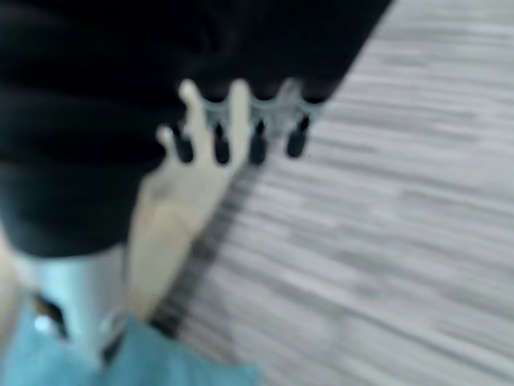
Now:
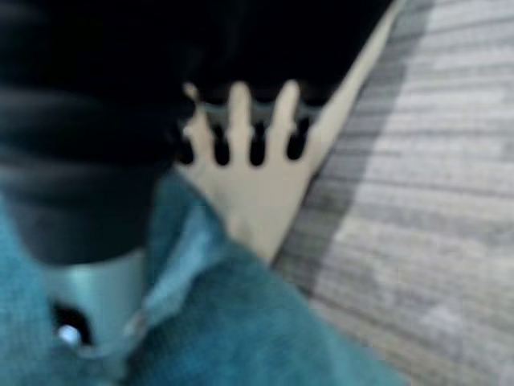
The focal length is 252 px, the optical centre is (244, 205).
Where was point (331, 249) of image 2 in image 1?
[199, 285]
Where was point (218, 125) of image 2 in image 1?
on the gripper
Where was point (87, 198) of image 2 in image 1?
on the gripper
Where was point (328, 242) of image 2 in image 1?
[198, 280]
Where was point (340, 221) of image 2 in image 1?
[207, 266]
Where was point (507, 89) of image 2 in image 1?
[304, 198]
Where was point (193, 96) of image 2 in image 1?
on the gripper
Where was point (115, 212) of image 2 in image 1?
on the gripper
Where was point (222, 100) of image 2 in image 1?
on the gripper
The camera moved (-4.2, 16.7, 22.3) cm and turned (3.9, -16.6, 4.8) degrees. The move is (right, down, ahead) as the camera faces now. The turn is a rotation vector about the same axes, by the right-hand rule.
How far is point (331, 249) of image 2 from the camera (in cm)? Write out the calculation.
Same point in image 1: (199, 285)
Lens distortion: small
Corrected for the turn = (199, 285) rotated by (-3.9, 16.6, -4.8) degrees = (280, 304)
Disparity in y = 304 − 249 = 55 px
Pixels from centre = 304 − 205 = 99 px
Depth = (focal length × move down − pixels from centre × move ahead) / disparity = (252 × 16.7 − 99 × 22.3) / 55 = (4208.4 − 2207.7) / 55 = 2000.7 / 55 = 36.4 cm
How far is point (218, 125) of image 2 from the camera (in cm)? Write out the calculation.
Same point in image 1: it moves with the camera, so can't triangulate
Depth by eye ≈ 12.2 cm
